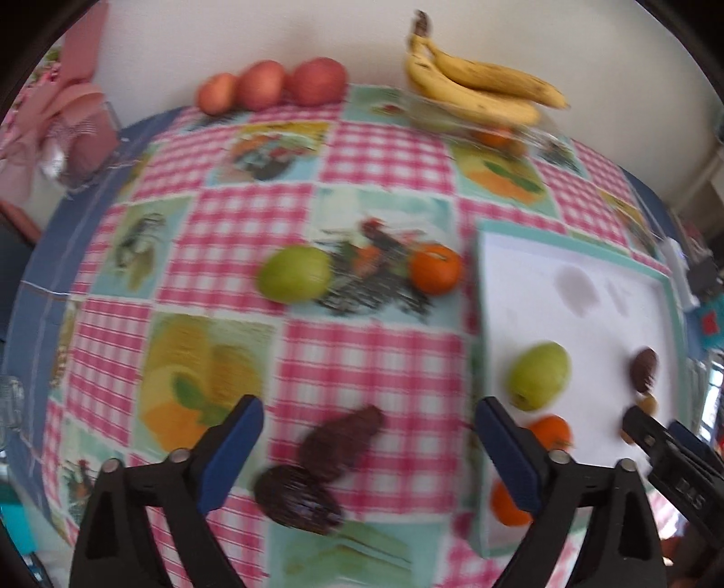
When pixel columns are numbered from the right, which object has the smaller column index, the green fruit located at (294, 274) or the orange located at (435, 268)? the orange
From the camera's view, to catch the orange located at (435, 268) before it topples sideways into the green fruit located at (294, 274), put the support on its right or left side? left
